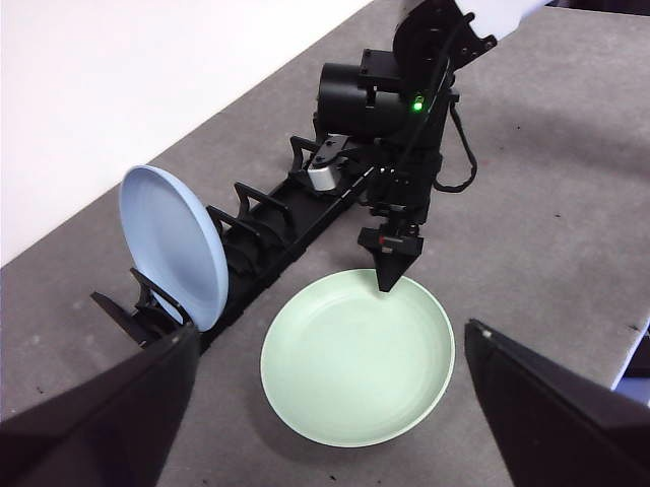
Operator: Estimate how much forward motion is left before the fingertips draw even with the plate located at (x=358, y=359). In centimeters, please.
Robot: 30.2 cm
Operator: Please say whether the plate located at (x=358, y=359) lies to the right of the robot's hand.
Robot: yep
